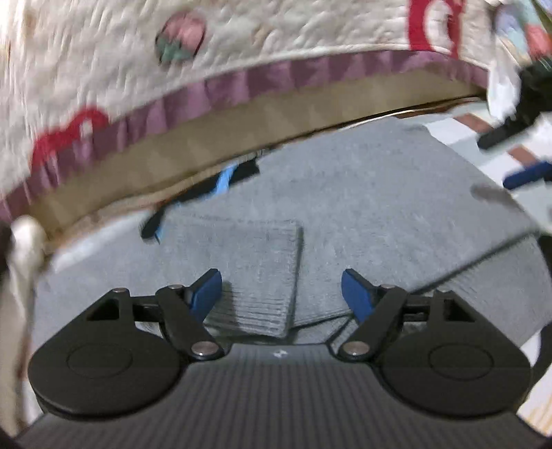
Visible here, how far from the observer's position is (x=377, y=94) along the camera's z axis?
1.306 feet

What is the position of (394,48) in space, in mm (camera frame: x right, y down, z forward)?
(201, -282, 335)

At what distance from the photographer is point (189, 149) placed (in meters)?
0.373

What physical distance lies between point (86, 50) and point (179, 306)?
1.172ft

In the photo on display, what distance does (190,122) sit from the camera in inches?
13.59

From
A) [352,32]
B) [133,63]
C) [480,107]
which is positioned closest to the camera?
[133,63]

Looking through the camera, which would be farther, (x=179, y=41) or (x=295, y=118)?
(x=295, y=118)

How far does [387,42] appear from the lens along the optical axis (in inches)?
12.92

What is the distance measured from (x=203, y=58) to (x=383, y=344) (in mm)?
357

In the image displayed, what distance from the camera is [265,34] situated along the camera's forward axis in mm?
289

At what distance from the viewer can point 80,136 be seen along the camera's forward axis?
0.923 feet

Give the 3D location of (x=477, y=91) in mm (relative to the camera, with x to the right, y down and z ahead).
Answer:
(489, -301, 423)

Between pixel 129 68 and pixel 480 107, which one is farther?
pixel 480 107

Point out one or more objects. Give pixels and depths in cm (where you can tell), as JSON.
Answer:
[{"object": "grey knit sweater", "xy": [362, 207]}, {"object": "purple frill", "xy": [242, 86], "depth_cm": 32.9}]

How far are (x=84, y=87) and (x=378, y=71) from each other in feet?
1.513

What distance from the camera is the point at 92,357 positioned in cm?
4.6

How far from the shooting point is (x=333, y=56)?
0.332 meters

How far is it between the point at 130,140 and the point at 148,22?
0.570 feet
